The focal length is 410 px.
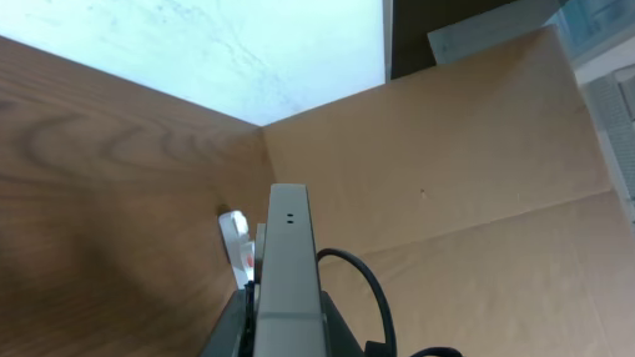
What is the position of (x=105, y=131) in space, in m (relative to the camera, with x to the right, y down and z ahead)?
(-0.248, -0.055, 0.458)

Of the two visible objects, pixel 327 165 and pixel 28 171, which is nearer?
pixel 28 171

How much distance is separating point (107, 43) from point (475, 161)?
0.869 metres

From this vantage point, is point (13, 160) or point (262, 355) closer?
point (262, 355)

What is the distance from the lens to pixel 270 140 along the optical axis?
3.695 ft

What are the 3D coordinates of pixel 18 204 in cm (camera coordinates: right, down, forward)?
(-24.7, 2.1, 31.8)

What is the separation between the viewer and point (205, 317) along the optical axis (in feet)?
1.823

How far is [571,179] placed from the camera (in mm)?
978

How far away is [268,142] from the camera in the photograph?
1.127 m

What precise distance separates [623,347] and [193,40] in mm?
1123

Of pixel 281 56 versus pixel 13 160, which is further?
pixel 281 56

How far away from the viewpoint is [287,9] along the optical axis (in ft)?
1.492

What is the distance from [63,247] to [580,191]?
41.21 inches

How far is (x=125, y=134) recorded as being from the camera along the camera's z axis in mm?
495

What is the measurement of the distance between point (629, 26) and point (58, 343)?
219.5 centimetres

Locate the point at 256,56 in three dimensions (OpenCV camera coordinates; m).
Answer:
(-0.087, -0.171, 0.563)

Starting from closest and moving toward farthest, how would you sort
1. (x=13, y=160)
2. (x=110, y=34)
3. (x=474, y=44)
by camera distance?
(x=13, y=160) < (x=110, y=34) < (x=474, y=44)

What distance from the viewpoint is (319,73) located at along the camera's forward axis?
75.6 centimetres

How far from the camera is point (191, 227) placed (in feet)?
1.942

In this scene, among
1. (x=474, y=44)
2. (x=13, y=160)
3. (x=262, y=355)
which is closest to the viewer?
(x=262, y=355)

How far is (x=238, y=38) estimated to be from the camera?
48.5cm

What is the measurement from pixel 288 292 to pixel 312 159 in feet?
3.357

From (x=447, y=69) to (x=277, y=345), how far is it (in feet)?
3.489
